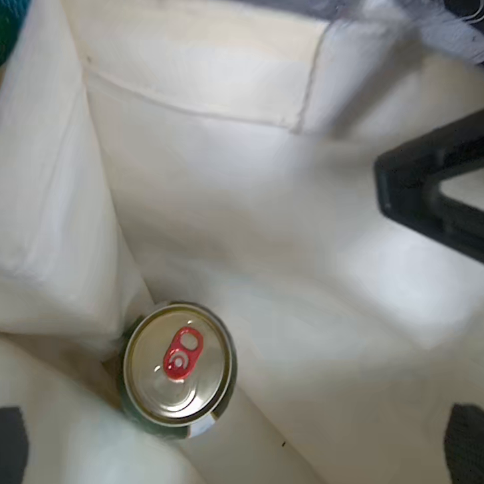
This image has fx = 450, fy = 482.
true width of the green drink can: 5.9 centimeters
the green drink can depth: 22.6 centimeters
